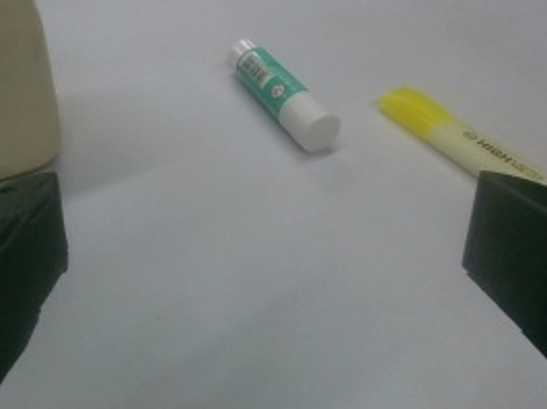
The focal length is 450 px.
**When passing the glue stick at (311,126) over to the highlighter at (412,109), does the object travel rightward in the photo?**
yes

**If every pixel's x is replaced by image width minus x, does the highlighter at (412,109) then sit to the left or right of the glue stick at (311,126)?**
left

